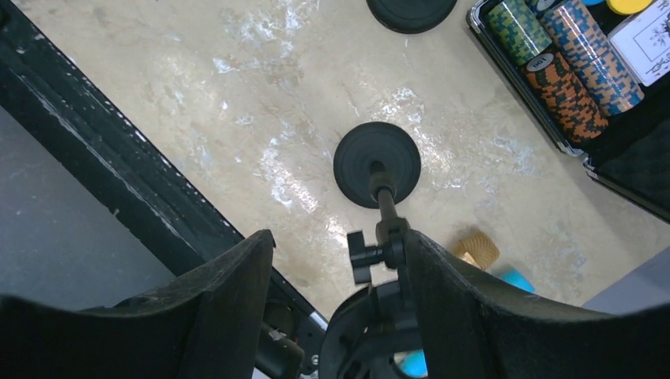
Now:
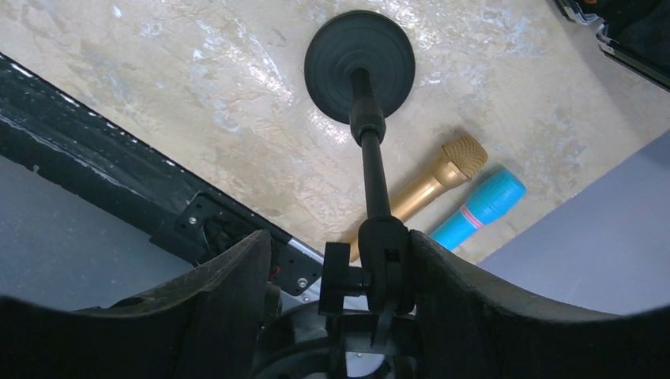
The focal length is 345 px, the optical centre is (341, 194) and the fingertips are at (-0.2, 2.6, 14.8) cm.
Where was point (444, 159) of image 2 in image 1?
[461, 250]
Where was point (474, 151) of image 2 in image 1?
[487, 246]
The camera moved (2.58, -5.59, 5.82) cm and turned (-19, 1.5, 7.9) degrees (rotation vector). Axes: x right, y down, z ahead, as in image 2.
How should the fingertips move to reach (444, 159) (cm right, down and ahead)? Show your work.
Match in image 1: (461, 250)
Lens distortion: small
Without the rotation = (461, 250) rotated by (19, -1.5, -7.9) degrees = (451, 118)
Parallax in y = 118 - 159 = -41 px
Pixels from centre = 118 - 194 = -76 px
Depth = (focal length * move down - pixels from centre * move ahead) / parallax = (345 * (-5.59) - (-76) * 5.82) / (-41) = (-1928.55 - (-442.32)) / (-41) = -1486.23 / (-41) = 36.2 cm
Right of the camera = (x - centre x) * depth / focal length = (444 - 341) * 36.2 / 345 = 10.8 cm
Down from the camera = (y - centre y) * depth / focal length = (159 - 194) * 36.2 / 345 = -3.7 cm
From the fingertips = (right, down, depth) - fingertips = (10.8, -3.7, 36.2) - (-0.2, 2.6, 14.8) = (11.0, -6.3, 21.4) cm
Between the fingers? no
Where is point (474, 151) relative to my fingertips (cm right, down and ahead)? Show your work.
Match in image 1: (487, 246)
Lens distortion: small
Without the rotation = (487, 246) rotated by (19, -1.5, -7.9) degrees = (476, 111)
Parallax in y = 111 - 151 = -40 px
Pixels from centre = 111 - 194 = -83 px
Depth = (focal length * move down - pixels from centre * move ahead) / parallax = (345 * (-5.59) - (-83) * 5.82) / (-40) = (-1928.55 - (-483.06)) / (-40) = -1445.49 / (-40) = 36.1 cm
Right of the camera = (x - centre x) * depth / focal length = (474 - 341) * 36.1 / 345 = 13.9 cm
Down from the camera = (y - centre y) * depth / focal length = (151 - 194) * 36.1 / 345 = -4.5 cm
From the fingertips = (right, down, depth) - fingertips = (13.9, -4.5, 36.1) - (-0.2, 2.6, 14.8) = (14.1, -7.1, 21.3) cm
Between the fingers? no
